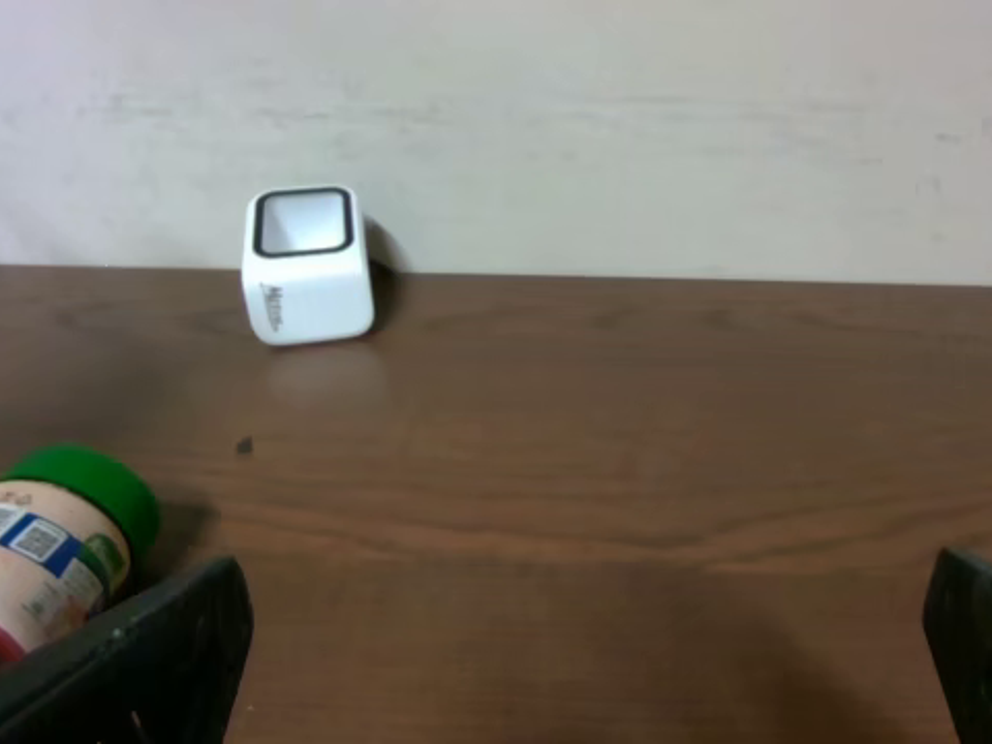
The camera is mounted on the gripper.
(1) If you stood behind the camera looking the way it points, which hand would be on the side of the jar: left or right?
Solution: Left
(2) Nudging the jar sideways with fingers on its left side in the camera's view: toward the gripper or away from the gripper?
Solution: Toward the gripper
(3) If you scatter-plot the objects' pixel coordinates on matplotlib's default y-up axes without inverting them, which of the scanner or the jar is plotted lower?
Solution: The scanner
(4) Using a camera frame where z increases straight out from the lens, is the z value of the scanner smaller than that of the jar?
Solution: No
